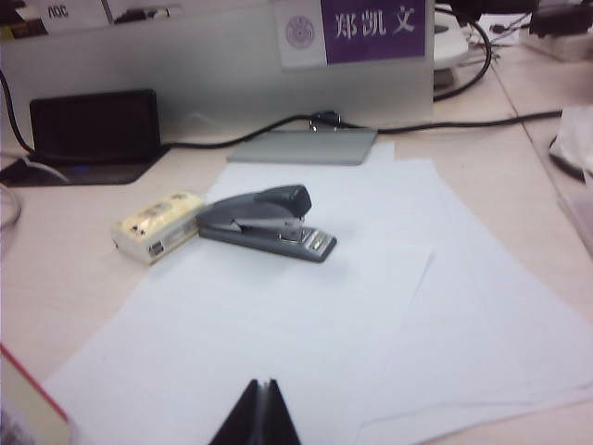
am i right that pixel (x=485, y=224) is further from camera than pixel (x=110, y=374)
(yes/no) Yes.
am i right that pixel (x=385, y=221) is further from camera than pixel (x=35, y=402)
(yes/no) Yes.
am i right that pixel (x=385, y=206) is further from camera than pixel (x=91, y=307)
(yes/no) Yes.
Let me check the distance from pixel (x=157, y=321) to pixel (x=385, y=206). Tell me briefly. Best guess: 0.229 m.
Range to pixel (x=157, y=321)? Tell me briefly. 0.322 m, roughly.
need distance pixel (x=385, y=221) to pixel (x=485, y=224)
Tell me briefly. roughly 0.084 m
